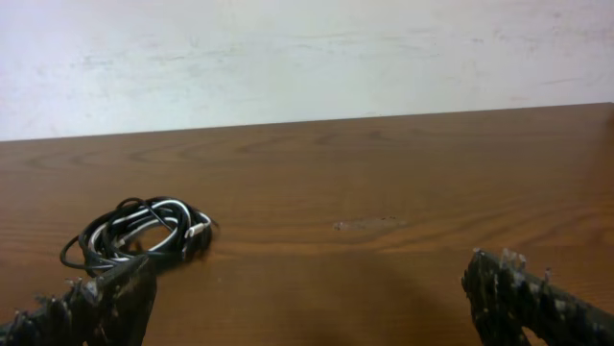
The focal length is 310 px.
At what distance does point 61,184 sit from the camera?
48.0 cm

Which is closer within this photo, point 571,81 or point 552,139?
point 552,139

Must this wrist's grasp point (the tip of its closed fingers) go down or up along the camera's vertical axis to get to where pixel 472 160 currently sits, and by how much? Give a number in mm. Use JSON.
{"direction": "up", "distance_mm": 52}

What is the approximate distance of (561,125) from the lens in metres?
0.513

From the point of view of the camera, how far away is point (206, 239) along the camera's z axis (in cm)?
33.9

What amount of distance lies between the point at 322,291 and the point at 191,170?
11.88 inches

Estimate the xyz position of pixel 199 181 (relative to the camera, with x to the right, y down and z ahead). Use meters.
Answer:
(-0.154, 0.014, 0.456)

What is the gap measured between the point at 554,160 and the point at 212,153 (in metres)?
0.513

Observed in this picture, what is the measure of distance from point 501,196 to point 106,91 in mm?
679

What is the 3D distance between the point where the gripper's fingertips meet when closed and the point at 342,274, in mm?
213

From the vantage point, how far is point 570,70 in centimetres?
55.0

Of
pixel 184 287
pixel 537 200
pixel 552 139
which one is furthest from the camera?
pixel 552 139

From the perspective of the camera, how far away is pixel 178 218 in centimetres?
33.7

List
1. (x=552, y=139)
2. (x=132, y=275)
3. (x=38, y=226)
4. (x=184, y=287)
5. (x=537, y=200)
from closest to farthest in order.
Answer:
(x=132, y=275)
(x=184, y=287)
(x=537, y=200)
(x=38, y=226)
(x=552, y=139)

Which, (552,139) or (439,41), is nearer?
(552,139)

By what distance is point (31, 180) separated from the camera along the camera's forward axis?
19.67 inches

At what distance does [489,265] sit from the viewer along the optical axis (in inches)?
3.51

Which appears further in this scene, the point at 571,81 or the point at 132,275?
the point at 571,81

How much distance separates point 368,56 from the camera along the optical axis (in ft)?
1.790

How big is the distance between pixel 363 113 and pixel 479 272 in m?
0.531

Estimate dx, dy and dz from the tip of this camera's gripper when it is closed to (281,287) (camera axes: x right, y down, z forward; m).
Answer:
(-0.021, 0.072, 0.193)

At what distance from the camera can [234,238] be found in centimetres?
34.7

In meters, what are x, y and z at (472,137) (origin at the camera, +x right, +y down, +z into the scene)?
(0.273, -0.055, 0.503)

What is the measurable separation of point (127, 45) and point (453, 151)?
22.77 inches

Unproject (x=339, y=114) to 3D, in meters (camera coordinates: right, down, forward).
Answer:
(0.068, -0.110, 0.602)

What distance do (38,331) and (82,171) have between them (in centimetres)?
55.7

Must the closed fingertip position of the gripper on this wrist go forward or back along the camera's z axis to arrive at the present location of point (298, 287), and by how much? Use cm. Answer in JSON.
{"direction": "forward", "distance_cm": 19.1}
